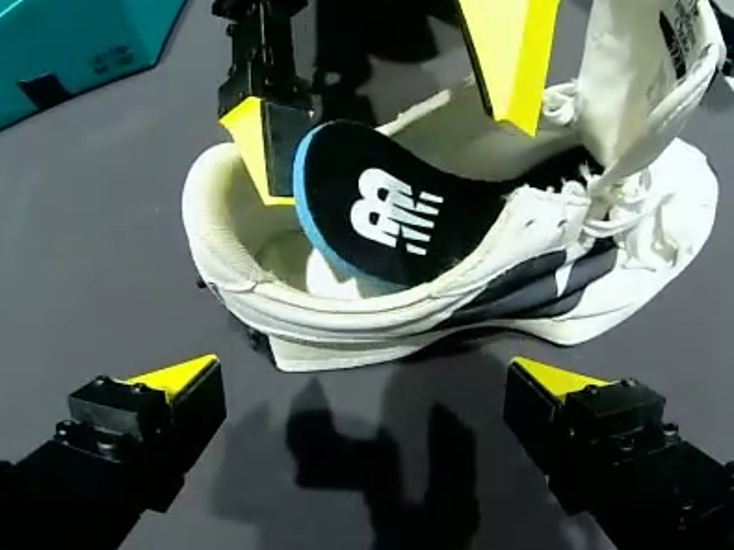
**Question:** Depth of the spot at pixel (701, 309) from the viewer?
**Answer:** 18.9 cm

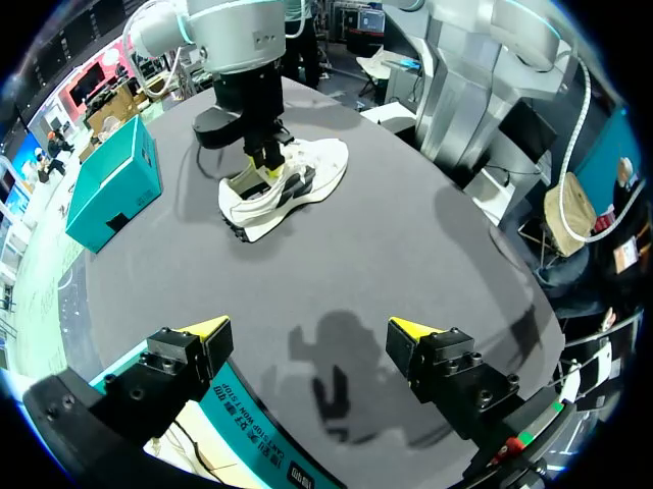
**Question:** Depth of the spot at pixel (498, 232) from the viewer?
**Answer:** 38.7 cm

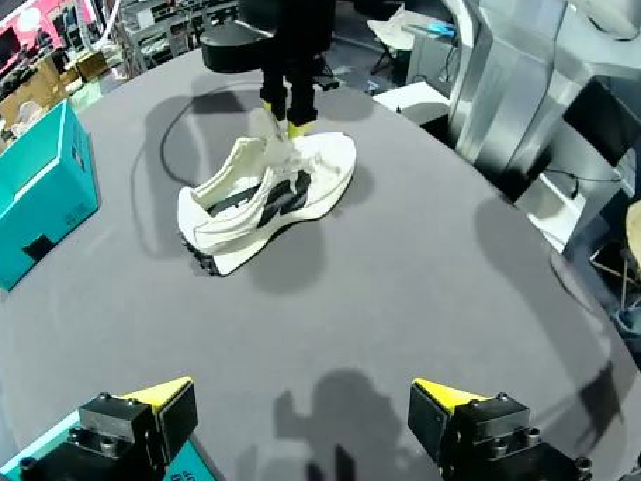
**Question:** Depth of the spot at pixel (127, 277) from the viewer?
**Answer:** 37.7 cm

